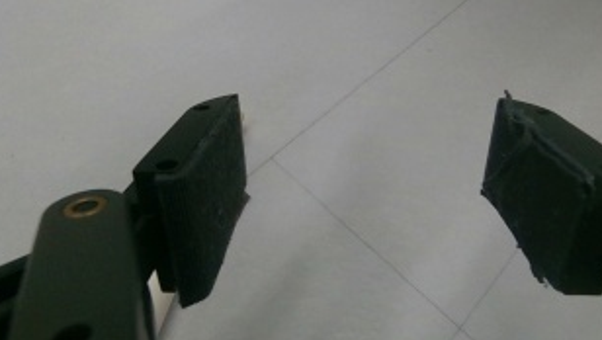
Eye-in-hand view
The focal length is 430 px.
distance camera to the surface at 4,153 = 171 millimetres
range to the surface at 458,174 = 164 millimetres
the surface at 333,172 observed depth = 165 millimetres
